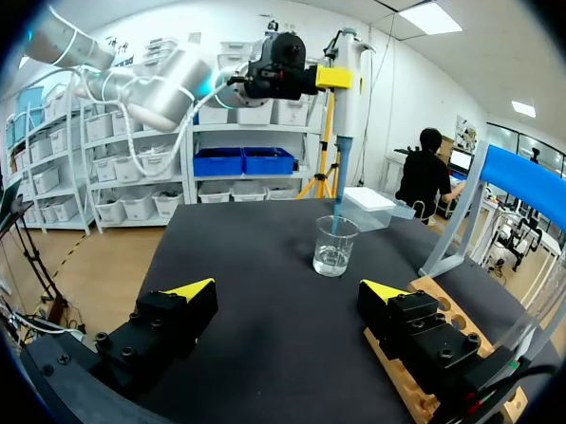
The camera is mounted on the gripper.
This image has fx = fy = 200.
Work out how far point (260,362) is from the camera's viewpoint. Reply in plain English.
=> Somewhere near 17.1 cm.
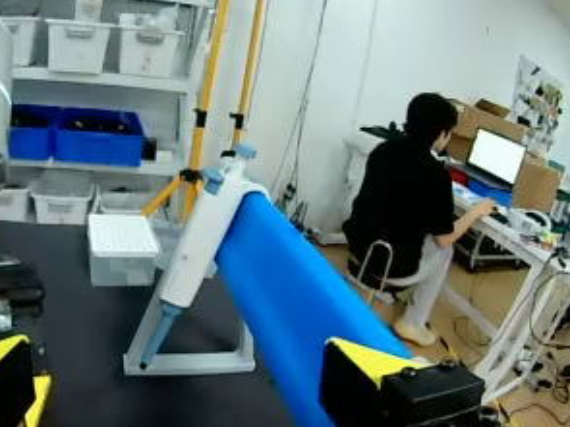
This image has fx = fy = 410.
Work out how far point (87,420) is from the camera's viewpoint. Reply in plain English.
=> Somewhere near 35.3 cm.
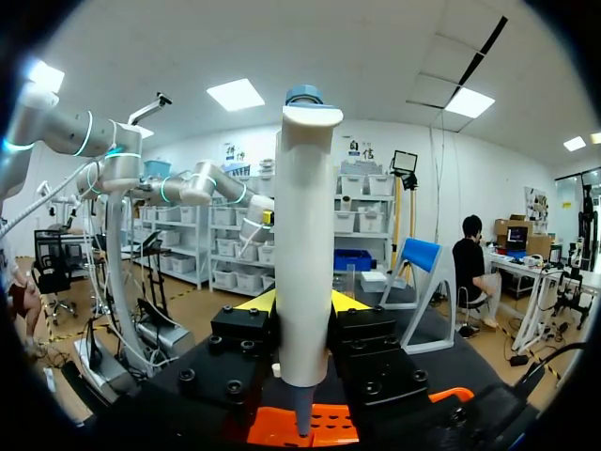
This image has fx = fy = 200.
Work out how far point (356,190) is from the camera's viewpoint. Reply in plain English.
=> Somewhere near 220.3 cm.
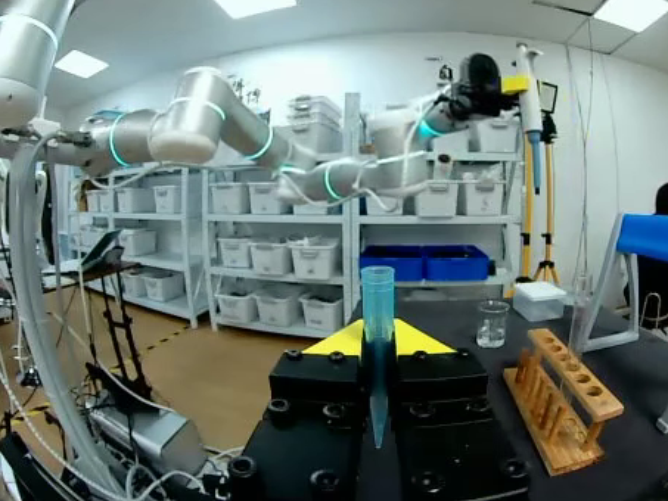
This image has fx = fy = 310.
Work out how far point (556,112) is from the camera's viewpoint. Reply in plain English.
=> Somewhere near 201.2 cm.
